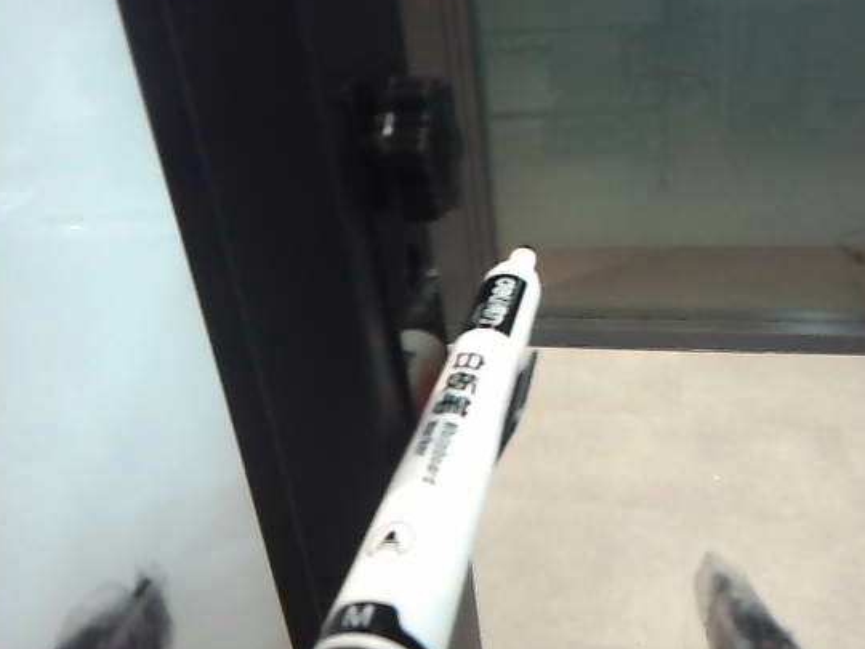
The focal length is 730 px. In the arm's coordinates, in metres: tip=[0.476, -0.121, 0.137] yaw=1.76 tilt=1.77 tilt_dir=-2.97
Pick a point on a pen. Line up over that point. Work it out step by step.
Pen: at (446, 492)
Where the gripper would land: (436, 604)
Error right in the picture: about 0.000 m
Error up in the picture: about 0.019 m
Picture right, in the arm's axes = (cos(yaw), sin(yaw)) = (cos(1.76), sin(1.76)) = (-0.188, 0.982)
Picture up, in the arm's axes = (-sin(yaw), cos(yaw)) = (-0.982, -0.188)
Move = error right * picture right + error up * picture up = 0.000 * (-0.188, 0.982) + 0.019 * (-0.982, -0.188) = (-0.019, -0.004) m
New position = tip + move = (0.476, -0.121) + (-0.019, -0.004) = (0.457, -0.125) m
Distance to move = sqrt((-0.019)^2 + (-0.004)^2) = 0.019 m
Lined up before moving (within 0.02 m)? 0.019 < 0.02, so yes
